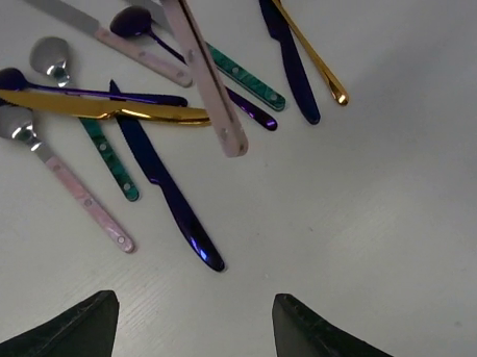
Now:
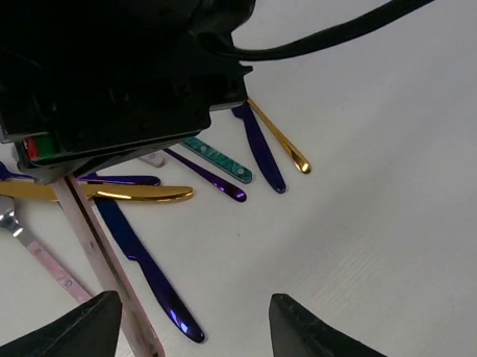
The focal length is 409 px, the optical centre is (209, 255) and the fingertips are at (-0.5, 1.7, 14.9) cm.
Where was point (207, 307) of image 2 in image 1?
[229, 236]
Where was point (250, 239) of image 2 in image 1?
[278, 171]
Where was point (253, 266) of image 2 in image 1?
[279, 199]
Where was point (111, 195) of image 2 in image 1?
[135, 113]
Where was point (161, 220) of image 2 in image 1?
[186, 143]
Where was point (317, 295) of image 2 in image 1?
[343, 231]
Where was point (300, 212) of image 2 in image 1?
[333, 147]
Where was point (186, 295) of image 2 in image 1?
[208, 222]
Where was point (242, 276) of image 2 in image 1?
[266, 208]
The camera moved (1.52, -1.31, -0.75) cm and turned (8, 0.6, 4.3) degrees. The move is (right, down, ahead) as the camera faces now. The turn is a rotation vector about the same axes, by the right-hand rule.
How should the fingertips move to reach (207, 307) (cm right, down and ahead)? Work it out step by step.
Match in image 1: (229, 236)
Lens distortion: small
Corrected for the turn = (229, 236) rotated by (-8, -0.6, -4.3) degrees = (225, 292)
Parallax in x = 225 - 207 = 18 px
Pixels from centre = 225 - 209 = 16 px
Depth = (focal length * move right - pixels from centre * move ahead) / parallax = (409 * 1.52 - 16 * (-0.75)) / 18 = (621.68 - (-12)) / 18 = 633.68 / 18 = 35.2 cm
Right of the camera = (x - centre x) * depth / focal length = (207 - 209) * 35.2 / 409 = -0.2 cm
Down from the camera = (y - centre y) * depth / focal length = (307 - 255) * 35.2 / 409 = 4.5 cm
Offset = (right, down, depth) - fingertips = (-0.2, 4.5, 35.2) - (-0.5, 1.7, 14.9) = (0.3, 2.8, 20.3) cm
Is that point where the fingertips would close? no
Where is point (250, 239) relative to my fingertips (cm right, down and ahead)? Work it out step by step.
Match in image 1: (278, 171)
Lens distortion: small
Corrected for the turn = (278, 171) rotated by (-8, -0.6, -4.3) degrees = (268, 225)
Parallax in x = 268 - 250 = 18 px
Pixels from centre = 268 - 209 = 59 px
Depth = (focal length * move right - pixels from centre * move ahead) / parallax = (409 * 1.52 - 59 * (-0.75)) / 18 = (621.68 - (-44.25)) / 18 = 665.93 / 18 = 37.0 cm
Right of the camera = (x - centre x) * depth / focal length = (250 - 209) * 37.0 / 409 = 3.7 cm
Down from the camera = (y - centre y) * depth / focal length = (239 - 255) * 37.0 / 409 = -1.4 cm
Offset = (right, down, depth) - fingertips = (3.7, -1.4, 37.0) - (-0.5, 1.7, 14.9) = (4.2, -3.1, 22.1) cm
Is that point where the fingertips would close? no
